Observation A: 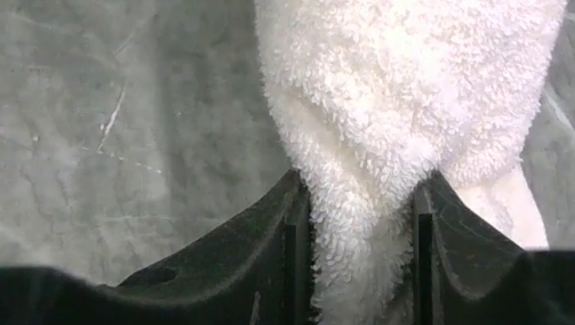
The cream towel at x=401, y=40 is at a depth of 4 inches.
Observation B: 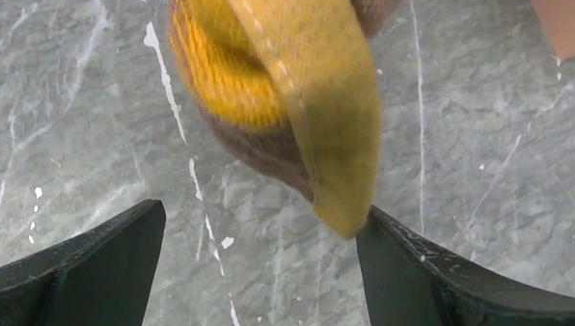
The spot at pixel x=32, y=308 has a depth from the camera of 3 inches.
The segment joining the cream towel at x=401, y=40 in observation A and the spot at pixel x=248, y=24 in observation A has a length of 3 inches.
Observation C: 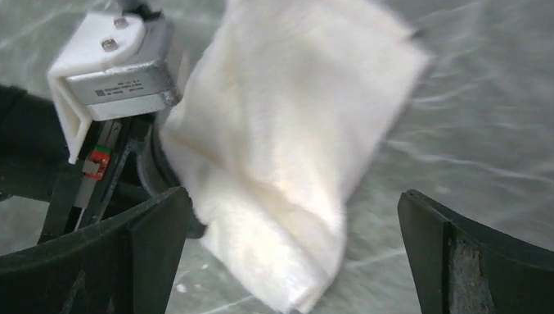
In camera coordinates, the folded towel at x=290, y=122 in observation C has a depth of 10 inches.
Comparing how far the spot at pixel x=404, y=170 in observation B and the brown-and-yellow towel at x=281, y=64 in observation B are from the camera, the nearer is the brown-and-yellow towel at x=281, y=64 in observation B.
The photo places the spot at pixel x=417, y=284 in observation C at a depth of 5 inches.
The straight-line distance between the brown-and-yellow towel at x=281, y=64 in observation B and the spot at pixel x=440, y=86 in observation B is 12 inches.
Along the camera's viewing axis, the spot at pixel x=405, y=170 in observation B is 12 inches out.
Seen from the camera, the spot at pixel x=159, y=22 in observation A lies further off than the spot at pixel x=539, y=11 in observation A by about 2 inches.
